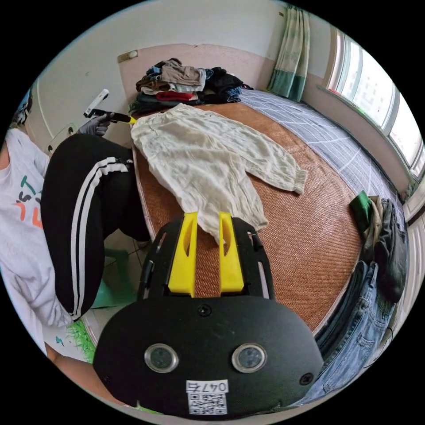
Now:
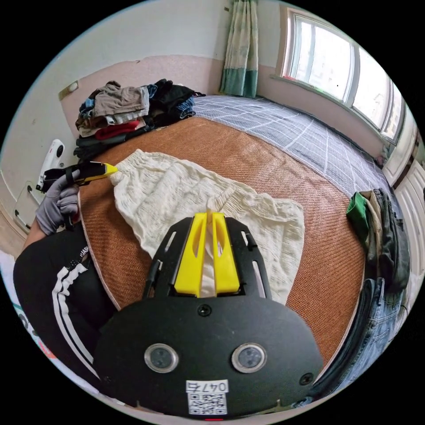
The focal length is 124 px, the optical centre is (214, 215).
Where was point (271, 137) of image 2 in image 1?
[300, 132]
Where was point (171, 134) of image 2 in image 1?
[217, 110]
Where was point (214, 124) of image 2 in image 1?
[254, 111]
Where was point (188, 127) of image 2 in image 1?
[232, 109]
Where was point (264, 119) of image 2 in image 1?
[299, 120]
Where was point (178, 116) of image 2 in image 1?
[225, 99]
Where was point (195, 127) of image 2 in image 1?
[238, 110]
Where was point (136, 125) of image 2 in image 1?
[190, 97]
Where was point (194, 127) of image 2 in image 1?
[236, 109]
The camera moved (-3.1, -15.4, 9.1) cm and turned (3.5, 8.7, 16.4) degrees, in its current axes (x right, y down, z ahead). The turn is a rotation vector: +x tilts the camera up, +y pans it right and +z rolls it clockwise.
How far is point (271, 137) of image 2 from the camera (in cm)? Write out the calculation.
Match in image 1: (300, 132)
Lens distortion: too large to triangulate
Depth by eye ≈ 51.8 cm
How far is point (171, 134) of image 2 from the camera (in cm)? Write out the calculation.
Match in image 1: (217, 110)
Lens distortion: too large to triangulate
Depth by eye ≈ 48.0 cm
